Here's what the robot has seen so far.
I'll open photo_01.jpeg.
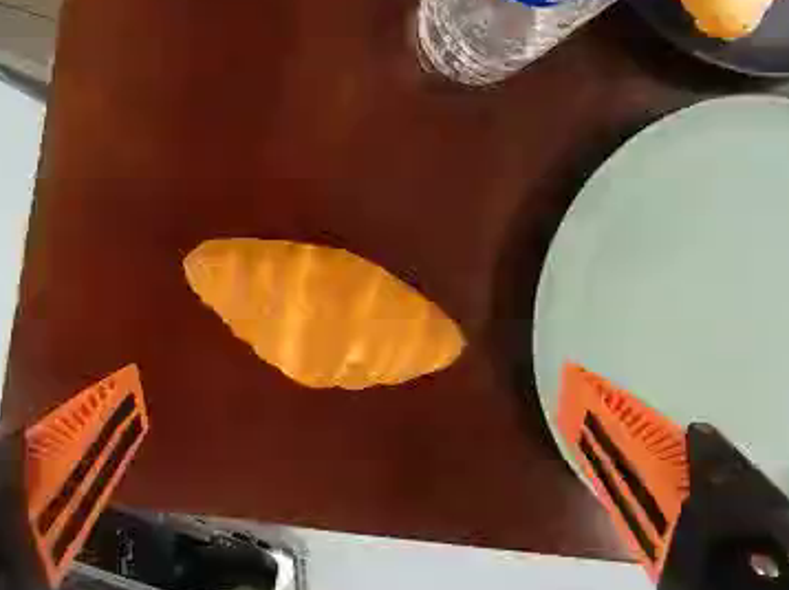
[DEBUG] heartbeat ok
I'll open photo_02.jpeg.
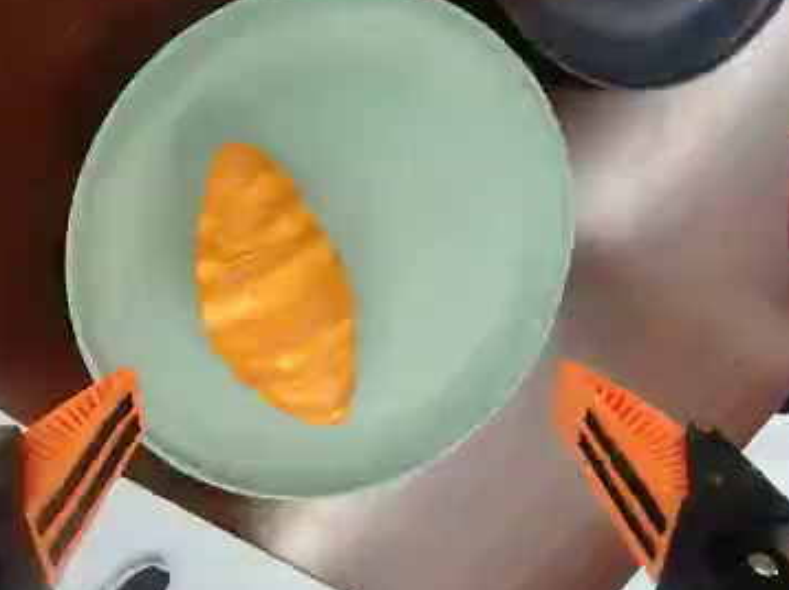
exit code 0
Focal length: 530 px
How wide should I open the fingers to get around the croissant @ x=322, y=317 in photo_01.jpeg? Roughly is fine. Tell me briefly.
Width-wise, the croissant @ x=322, y=317 in photo_01.jpeg comes in at 65 mm.
